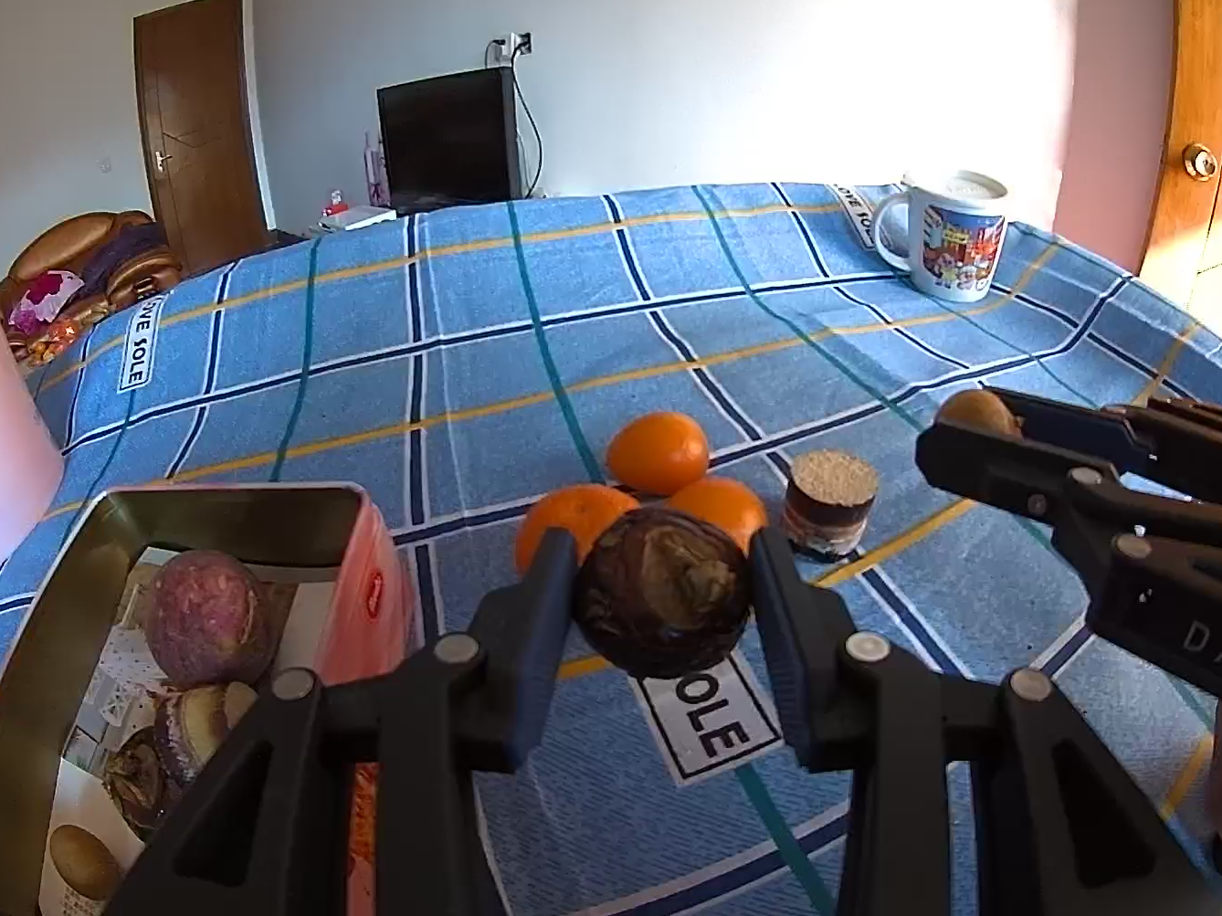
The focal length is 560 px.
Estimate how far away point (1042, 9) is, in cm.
67.4
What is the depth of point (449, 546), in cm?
20.0
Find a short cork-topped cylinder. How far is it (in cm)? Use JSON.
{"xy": [833, 513], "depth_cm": 18.5}
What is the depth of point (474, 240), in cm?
37.5
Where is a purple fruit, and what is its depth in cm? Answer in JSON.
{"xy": [206, 616], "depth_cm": 11.5}
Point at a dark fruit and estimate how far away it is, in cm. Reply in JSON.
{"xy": [662, 594], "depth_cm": 10.4}
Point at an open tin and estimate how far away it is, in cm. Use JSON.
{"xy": [222, 506], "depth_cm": 16.0}
